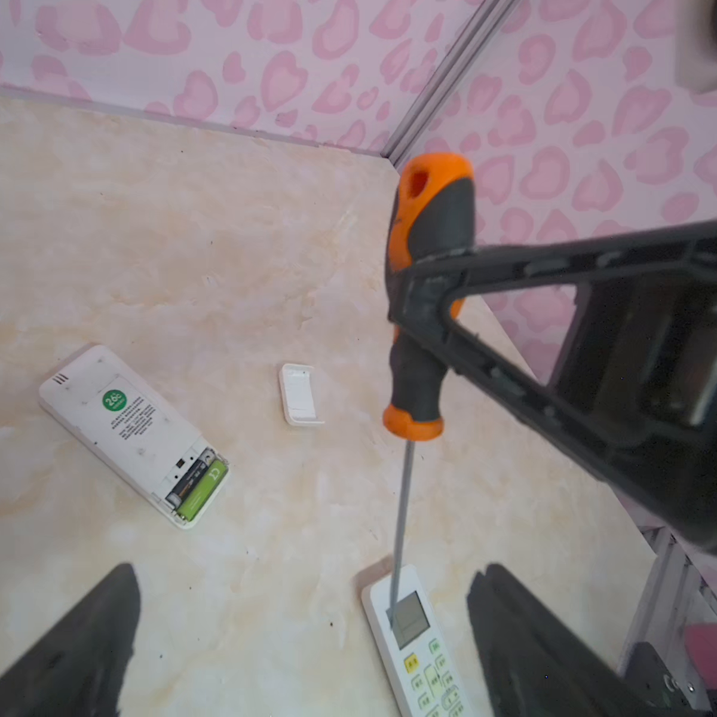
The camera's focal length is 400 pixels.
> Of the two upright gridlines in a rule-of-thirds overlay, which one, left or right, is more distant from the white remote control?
right
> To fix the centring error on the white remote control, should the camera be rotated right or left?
left
